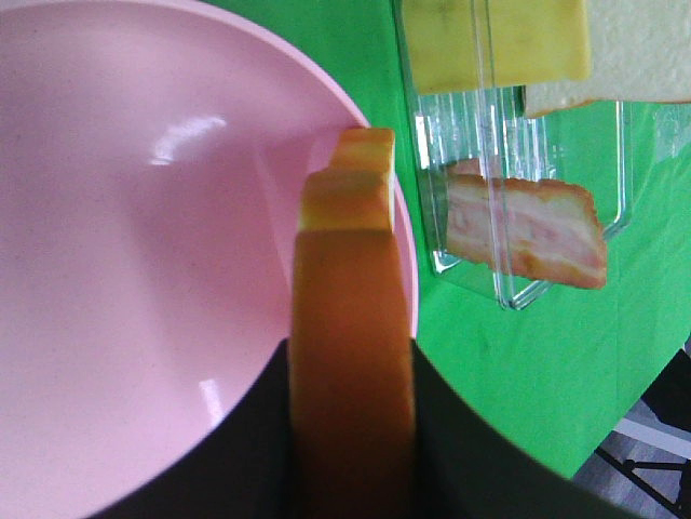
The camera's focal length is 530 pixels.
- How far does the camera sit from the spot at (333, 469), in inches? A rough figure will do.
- about 3 in
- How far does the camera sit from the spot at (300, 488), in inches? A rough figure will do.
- about 3 in
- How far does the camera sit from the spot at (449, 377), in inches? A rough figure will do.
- about 12 in
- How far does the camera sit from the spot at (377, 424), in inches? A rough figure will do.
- about 3 in
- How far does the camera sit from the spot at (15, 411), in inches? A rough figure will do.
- about 6 in
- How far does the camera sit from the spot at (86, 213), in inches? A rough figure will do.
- about 6 in
